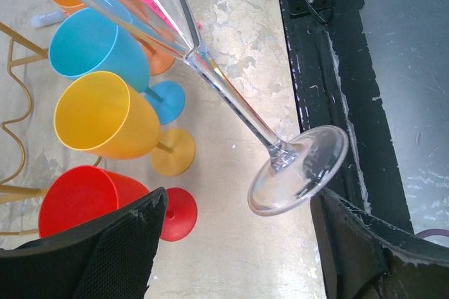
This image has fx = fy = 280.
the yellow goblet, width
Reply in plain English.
72 mm wide.

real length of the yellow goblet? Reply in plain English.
It measures roughly 178 mm.

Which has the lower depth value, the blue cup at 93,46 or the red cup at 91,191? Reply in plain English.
It's the red cup.

